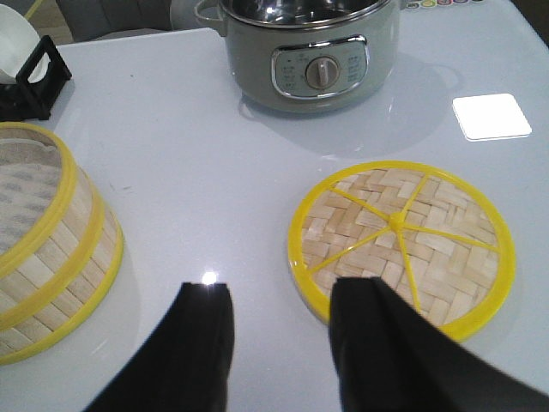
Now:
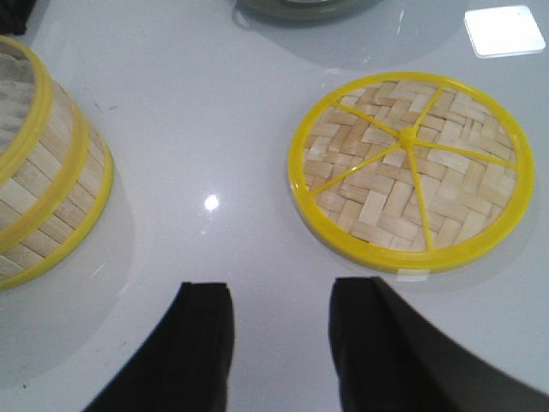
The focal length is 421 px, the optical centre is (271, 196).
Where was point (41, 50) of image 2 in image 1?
[63, 134]
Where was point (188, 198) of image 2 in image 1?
[192, 274]
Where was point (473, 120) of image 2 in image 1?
[457, 206]
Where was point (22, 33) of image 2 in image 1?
[47, 118]
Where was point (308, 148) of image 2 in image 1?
[306, 229]
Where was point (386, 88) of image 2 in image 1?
[376, 176]
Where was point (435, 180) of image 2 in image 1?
[423, 262]
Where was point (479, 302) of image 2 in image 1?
hidden
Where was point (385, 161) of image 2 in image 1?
[377, 243]
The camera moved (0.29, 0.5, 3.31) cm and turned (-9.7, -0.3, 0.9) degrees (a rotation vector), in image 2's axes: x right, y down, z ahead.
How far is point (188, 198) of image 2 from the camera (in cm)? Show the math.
In image 1: (192, 274)
Lens distortion: small
Corrected for the turn = (192, 274) rotated by (9.7, 0.3, -0.9) degrees = (196, 203)
Disparity in x = 196 - 188 = 8 px, too small to triangulate
Depth ≈ 43.1 cm
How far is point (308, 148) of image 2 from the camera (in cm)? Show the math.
In image 1: (306, 229)
Lens distortion: small
Corrected for the turn = (306, 229) rotated by (9.7, 0.3, -0.9) degrees = (308, 157)
Disparity in y = 157 - 148 = 9 px, too small to triangulate
Depth ≈ 41.6 cm
